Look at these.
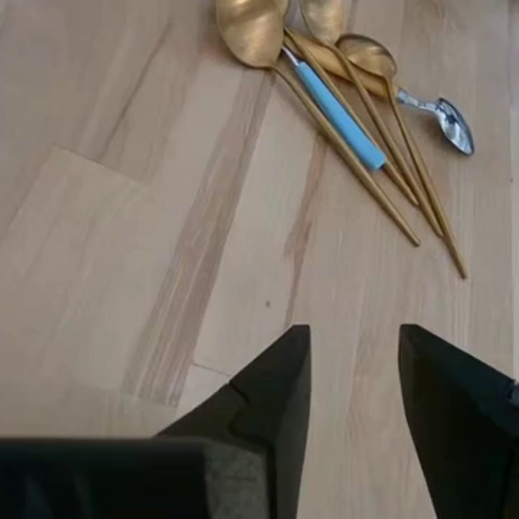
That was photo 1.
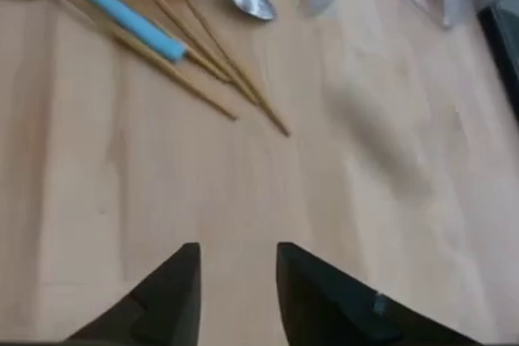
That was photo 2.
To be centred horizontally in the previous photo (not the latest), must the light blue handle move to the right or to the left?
left

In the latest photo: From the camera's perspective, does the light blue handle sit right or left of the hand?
left

